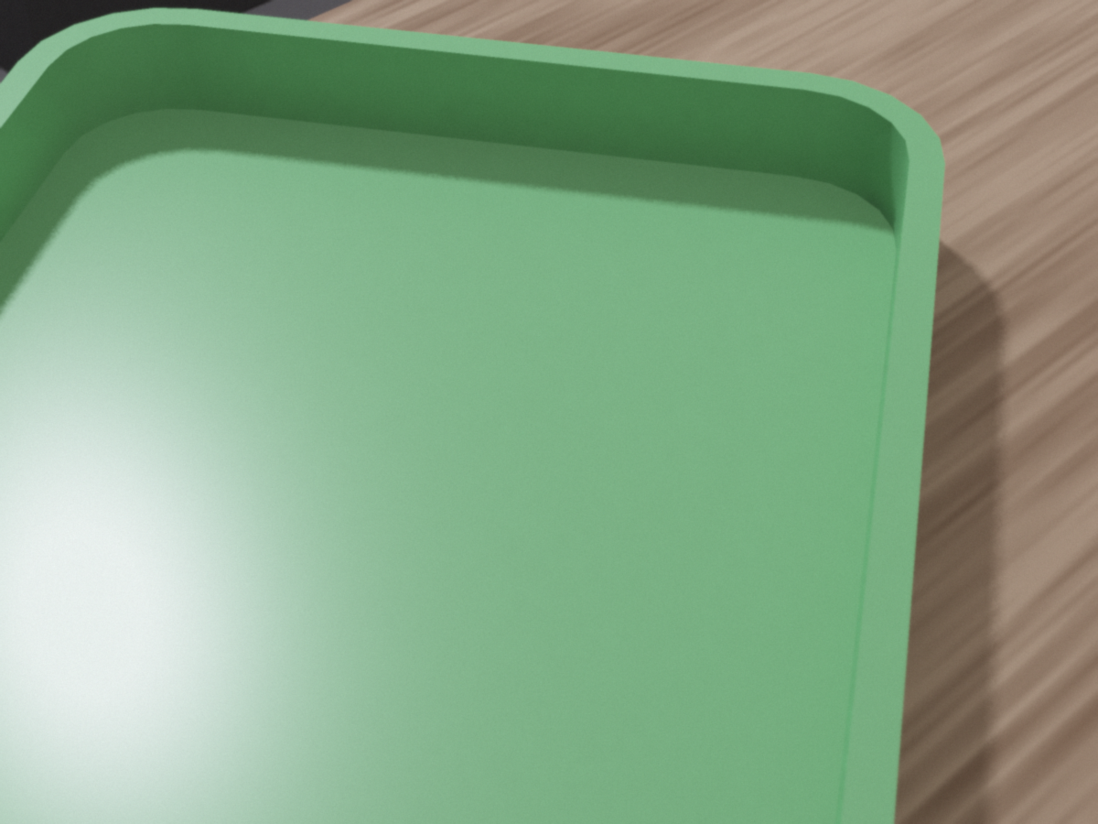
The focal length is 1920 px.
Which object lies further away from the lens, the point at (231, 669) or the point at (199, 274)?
point at (199, 274)
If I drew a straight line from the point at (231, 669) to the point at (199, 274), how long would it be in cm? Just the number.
12.1
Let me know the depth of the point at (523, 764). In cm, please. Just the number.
32.9
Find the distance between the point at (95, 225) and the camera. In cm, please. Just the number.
45.0
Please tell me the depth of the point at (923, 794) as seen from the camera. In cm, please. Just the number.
32.8
